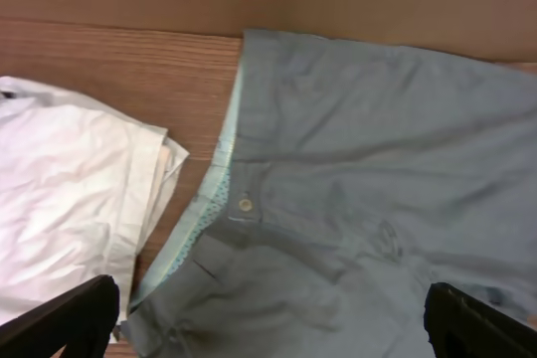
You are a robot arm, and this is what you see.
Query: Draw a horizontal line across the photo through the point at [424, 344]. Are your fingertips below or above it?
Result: above
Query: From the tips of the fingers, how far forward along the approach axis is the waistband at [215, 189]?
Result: 27.7 centimetres
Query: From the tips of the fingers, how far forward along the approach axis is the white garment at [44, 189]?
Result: 23.1 centimetres
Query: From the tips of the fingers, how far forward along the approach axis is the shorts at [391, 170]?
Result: 29.4 centimetres
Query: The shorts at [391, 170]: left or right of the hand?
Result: right
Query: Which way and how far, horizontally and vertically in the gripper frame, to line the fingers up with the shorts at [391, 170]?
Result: 14.6 centimetres to the right and 9.3 centimetres down
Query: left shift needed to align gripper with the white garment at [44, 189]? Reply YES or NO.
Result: YES
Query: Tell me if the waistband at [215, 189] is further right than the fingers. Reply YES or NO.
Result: NO
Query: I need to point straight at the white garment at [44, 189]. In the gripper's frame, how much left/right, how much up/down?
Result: 24.5 centimetres to the left and 8.7 centimetres down
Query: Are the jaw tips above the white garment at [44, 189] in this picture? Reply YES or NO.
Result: NO
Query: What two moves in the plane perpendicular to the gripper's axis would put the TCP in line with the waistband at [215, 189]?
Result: 7.1 centimetres to the left and 11.1 centimetres down
